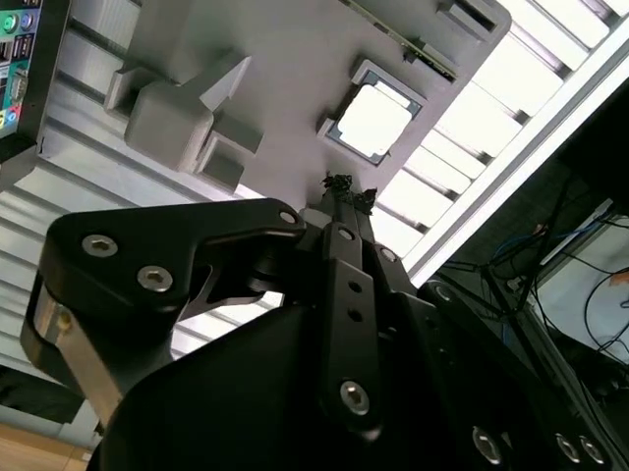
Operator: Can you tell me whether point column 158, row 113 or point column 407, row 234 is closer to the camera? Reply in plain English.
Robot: The closer one is point column 158, row 113.
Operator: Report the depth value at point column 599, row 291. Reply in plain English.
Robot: Point column 599, row 291 sits about 1297 millimeters away.
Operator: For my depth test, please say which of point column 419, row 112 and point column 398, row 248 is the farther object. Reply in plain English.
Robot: Farther: point column 398, row 248
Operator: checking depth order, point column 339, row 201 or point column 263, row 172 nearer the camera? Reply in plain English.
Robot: Point column 339, row 201 sits closer.
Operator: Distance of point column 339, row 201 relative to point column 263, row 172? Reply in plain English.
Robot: The distance is about 176 millimeters.
